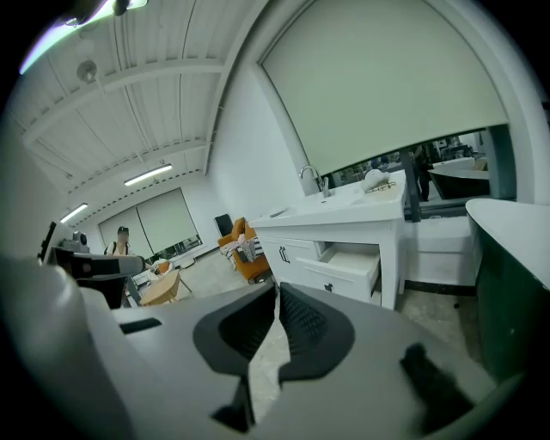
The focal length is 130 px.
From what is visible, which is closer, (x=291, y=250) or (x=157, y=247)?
(x=291, y=250)

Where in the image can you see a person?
(123, 241)

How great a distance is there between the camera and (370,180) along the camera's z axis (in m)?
0.566

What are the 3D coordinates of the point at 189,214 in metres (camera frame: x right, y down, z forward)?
(-3.153, -0.214, 4.137)

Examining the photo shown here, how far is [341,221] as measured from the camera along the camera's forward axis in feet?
1.321

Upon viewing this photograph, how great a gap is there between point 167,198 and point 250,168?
404.3 cm

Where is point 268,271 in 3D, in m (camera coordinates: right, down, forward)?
(-0.111, 0.641, 1.570)

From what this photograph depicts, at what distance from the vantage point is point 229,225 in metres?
3.848

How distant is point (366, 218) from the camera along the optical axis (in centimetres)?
33.1

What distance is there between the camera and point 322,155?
3.452 ft

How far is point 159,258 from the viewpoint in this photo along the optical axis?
351.8 cm

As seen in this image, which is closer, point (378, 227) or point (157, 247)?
point (378, 227)

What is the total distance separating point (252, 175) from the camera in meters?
1.797

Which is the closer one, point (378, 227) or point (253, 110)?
point (378, 227)

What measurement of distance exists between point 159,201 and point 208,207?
1824mm

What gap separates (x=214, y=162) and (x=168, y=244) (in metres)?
3.251

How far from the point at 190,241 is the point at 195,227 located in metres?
0.564

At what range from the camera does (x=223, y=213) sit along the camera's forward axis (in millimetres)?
4550
